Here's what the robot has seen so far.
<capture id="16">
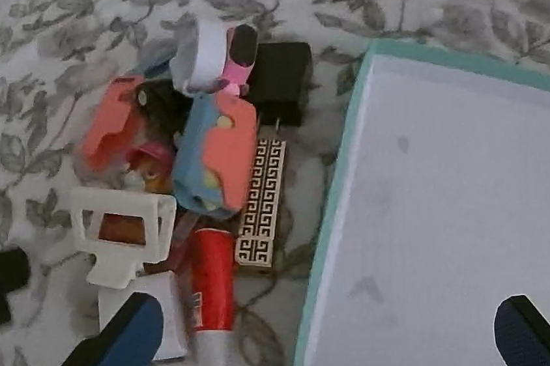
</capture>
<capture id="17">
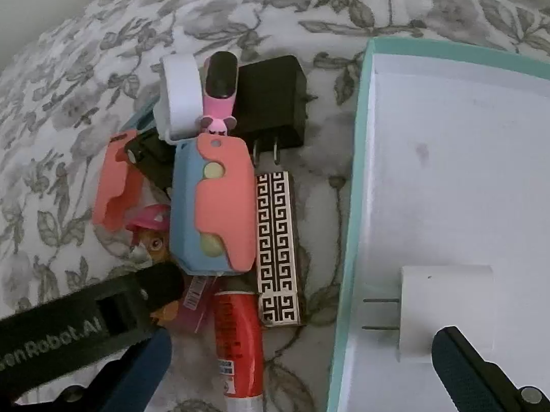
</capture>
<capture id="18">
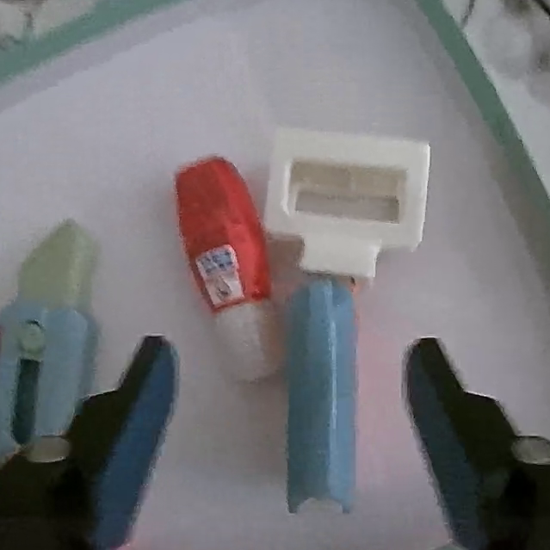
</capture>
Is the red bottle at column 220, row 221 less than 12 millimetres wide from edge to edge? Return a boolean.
False

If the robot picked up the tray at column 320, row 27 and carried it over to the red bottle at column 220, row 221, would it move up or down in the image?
down

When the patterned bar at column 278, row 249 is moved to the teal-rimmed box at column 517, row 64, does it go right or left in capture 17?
right

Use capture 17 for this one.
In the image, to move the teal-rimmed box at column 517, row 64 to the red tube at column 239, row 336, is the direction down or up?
down

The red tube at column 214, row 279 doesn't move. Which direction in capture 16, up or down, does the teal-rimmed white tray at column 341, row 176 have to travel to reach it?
down

